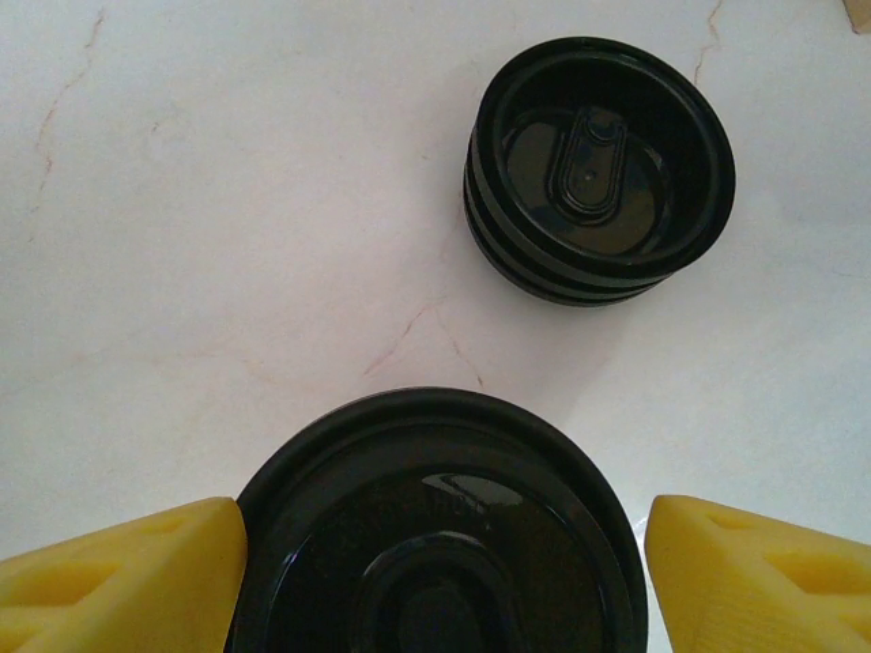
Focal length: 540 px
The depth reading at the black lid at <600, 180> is 7.5 inches.
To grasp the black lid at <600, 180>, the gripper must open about 3.5 inches.
